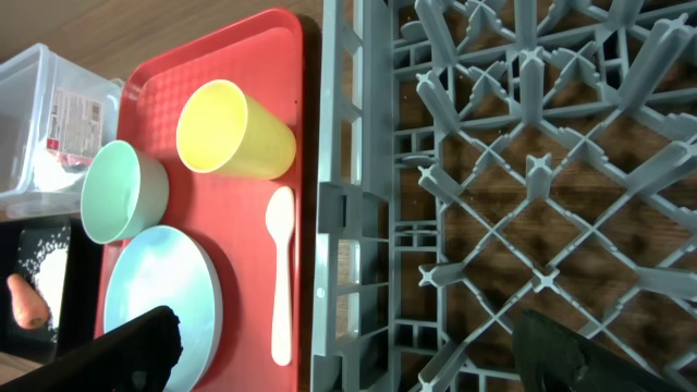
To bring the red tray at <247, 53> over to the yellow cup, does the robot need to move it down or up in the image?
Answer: down
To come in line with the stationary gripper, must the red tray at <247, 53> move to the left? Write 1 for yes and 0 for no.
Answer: 0
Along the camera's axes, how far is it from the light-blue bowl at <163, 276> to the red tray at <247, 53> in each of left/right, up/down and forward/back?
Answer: right: 9.8 cm, up: 24.8 cm, back: 0.8 cm
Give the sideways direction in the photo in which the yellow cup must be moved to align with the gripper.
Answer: right
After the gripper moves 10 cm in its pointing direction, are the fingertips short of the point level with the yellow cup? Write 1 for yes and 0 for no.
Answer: 1
